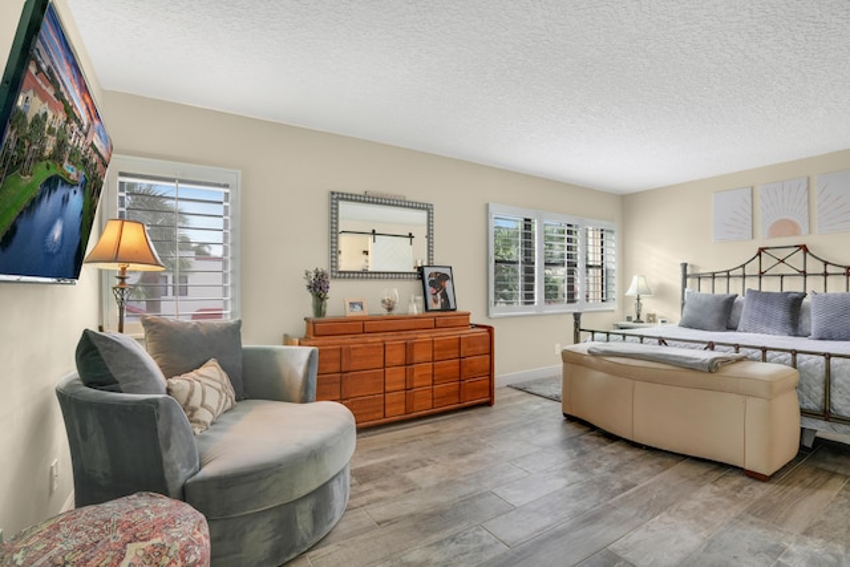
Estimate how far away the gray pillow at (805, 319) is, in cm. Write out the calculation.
Edges: (807, 297), (804, 337)
Actual span ≈ 37.4 cm
Span in pixels = √((807 - 804)² + (337 - 297)²) = 40 px
Focal length ≈ 410 px
Depth = focal length × actual span / span in pixels = 410 × 37.4 / 40 = 383.4 cm
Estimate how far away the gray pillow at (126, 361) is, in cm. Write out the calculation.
Edges: (76, 364), (164, 377)
Actual span ≈ 35.5 cm
Span in pixels = √((164 - 76)² + (377 - 364)²) = 89 px
Depth = focal length × actual span / span in pixels = 410 × 35.5 / 89 = 163.5 cm
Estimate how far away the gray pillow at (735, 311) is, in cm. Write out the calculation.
Edges: (739, 295), (731, 330)
Actual span ≈ 37.6 cm
Span in pixels = √((739 - 731)² + (330 - 295)²) = 36 px
Depth = focal length × actual span / span in pixels = 410 × 37.6 / 36 = 428.2 cm
